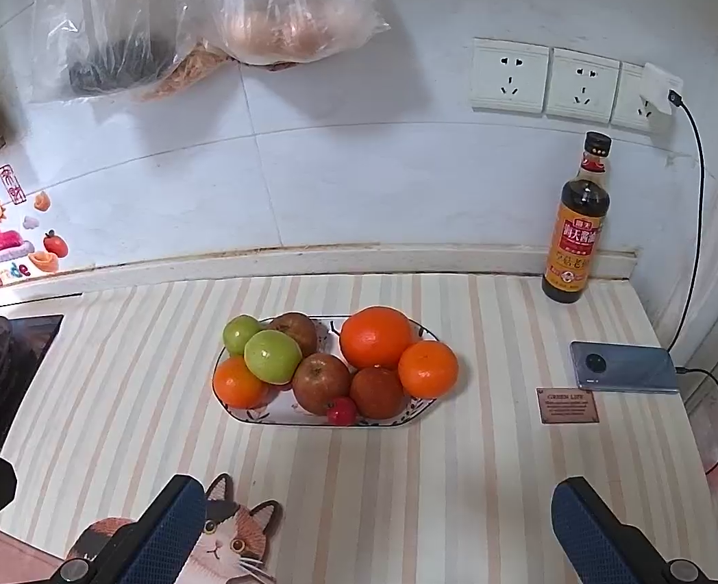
The phone @ (x=624, y=367) lies at roughly 46 centimeters from the camera.
Measured from the camera, the point at (x=504, y=21) is 38 centimeters away.
Given the striped counter @ (x=449, y=511) and the small card @ (x=567, y=404), the farther one from the lens is the small card.
